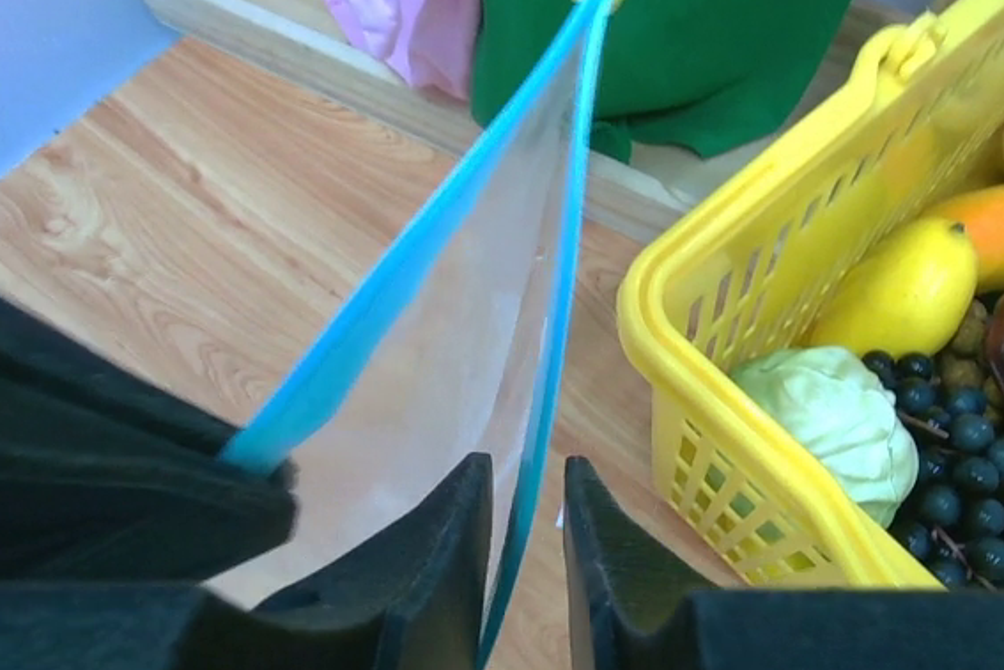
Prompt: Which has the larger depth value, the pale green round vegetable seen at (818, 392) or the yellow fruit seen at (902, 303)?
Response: yellow fruit

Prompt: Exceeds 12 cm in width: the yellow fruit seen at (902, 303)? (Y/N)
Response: N

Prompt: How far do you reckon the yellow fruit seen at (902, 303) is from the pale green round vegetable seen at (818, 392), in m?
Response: 0.110

